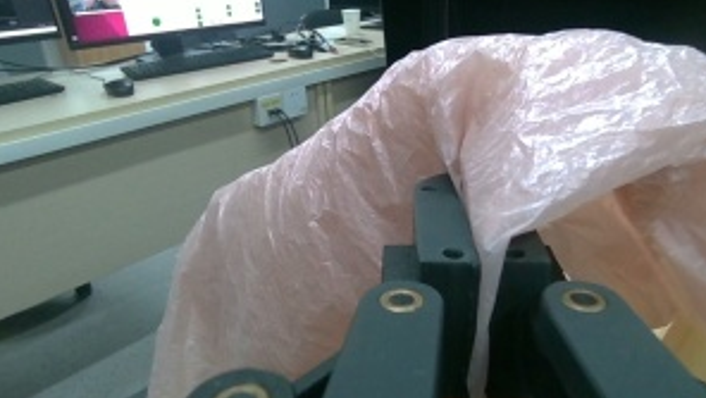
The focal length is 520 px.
### What distance is the surface at (184,153) from the camera at, in metres? A rough figure will do.
approximately 1.4 m

### Range to the surface at (680,29), in metres? A rough figure will do.
approximately 1.1 m

### What's the distance to the surface at (616,27) from the camera position, in metres? A rough figure will do.
approximately 1.2 m

### depth of the surface at (160,265)
Use metres. A rough figure will do.
approximately 2.0 m

### In this photo, does the surface at (158,48) lie less than 2 m from the point the shot was taken from?
yes

### I'm wondering how far the surface at (158,48) is from the surface at (184,153). Use metres. A rough figure will do.
approximately 0.5 m

